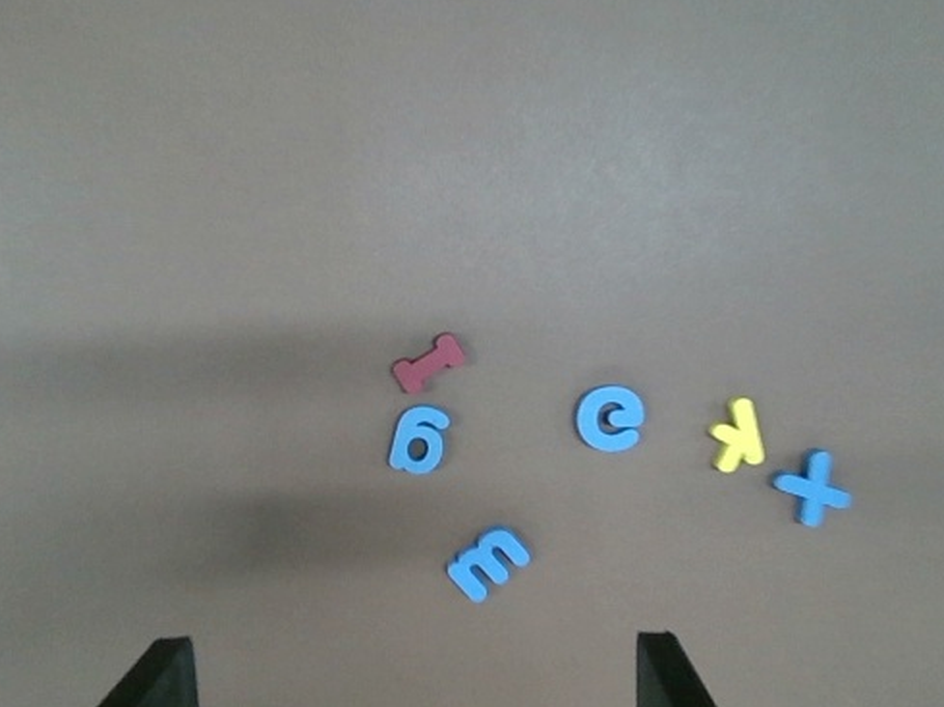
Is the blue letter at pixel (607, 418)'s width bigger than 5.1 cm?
no
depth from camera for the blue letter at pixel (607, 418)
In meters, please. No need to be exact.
roughly 0.36 m
